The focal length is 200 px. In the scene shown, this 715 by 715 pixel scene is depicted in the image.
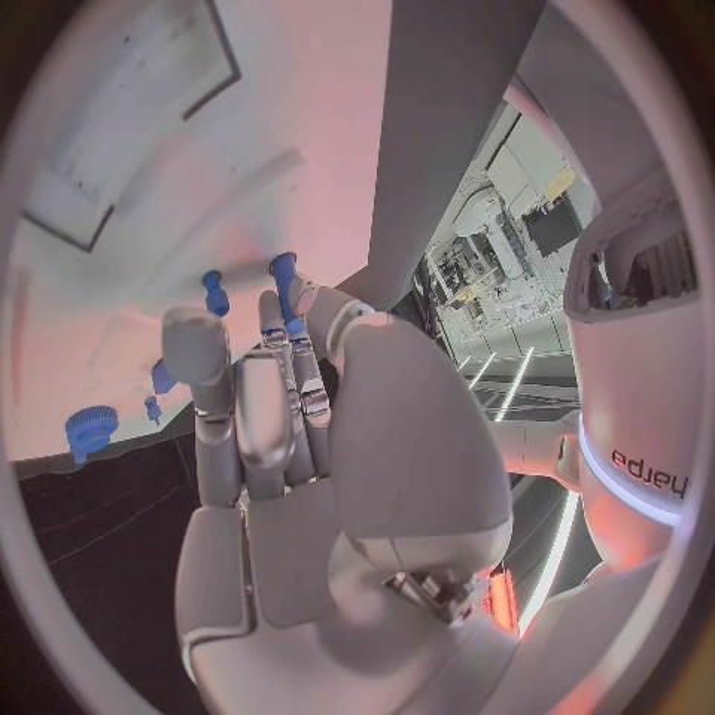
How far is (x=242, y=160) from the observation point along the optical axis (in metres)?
0.06

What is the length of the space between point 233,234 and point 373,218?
12.6 cm

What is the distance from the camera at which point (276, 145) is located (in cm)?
6.7

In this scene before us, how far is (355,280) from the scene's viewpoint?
0.27 metres

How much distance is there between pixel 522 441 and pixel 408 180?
1.334ft

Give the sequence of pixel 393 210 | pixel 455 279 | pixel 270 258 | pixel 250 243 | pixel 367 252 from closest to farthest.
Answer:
1. pixel 250 243
2. pixel 270 258
3. pixel 393 210
4. pixel 367 252
5. pixel 455 279

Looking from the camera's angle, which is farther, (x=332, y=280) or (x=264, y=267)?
(x=332, y=280)

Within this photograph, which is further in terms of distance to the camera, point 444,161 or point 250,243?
point 444,161

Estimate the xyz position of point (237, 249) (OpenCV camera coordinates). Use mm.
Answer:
(-66, -50, 101)

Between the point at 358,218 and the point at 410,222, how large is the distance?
0.333ft

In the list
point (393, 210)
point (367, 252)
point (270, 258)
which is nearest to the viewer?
point (270, 258)

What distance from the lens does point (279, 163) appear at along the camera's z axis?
0.247 feet

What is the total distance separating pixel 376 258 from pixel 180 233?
8.83 inches

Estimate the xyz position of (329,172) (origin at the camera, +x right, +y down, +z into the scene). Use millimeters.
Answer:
(-12, -86, 99)

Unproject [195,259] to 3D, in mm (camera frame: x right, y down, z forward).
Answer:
(-84, -42, 86)

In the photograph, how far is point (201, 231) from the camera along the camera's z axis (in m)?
0.08

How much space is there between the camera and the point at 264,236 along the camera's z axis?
107 millimetres

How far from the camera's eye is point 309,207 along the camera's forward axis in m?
0.11

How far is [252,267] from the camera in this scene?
0.399 ft

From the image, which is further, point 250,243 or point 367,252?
point 367,252

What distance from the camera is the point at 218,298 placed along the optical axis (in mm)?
96

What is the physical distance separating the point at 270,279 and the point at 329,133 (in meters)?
0.10

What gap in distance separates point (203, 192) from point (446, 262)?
360.5cm
